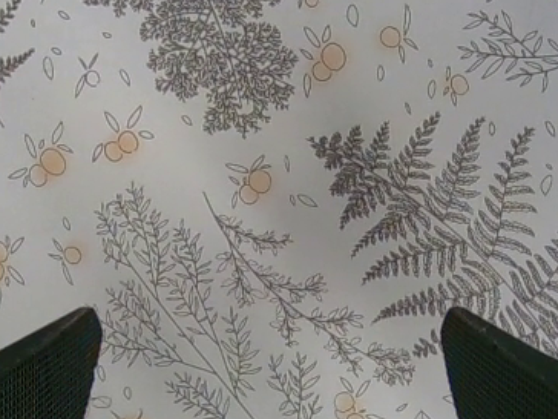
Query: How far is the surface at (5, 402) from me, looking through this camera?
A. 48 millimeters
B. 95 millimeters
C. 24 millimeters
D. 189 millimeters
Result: B
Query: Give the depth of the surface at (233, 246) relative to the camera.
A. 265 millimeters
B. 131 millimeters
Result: A
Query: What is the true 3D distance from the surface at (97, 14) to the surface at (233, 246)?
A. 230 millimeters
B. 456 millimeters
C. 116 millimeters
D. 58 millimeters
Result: C
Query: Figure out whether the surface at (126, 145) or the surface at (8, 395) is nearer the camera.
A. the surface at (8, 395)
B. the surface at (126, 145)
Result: A
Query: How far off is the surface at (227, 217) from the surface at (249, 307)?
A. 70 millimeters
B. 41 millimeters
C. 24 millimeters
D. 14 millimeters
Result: B
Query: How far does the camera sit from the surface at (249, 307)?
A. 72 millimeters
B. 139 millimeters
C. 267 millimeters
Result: C
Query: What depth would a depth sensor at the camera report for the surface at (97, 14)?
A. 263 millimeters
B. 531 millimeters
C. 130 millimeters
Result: A
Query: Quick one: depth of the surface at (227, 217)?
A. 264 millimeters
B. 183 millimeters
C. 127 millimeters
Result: A
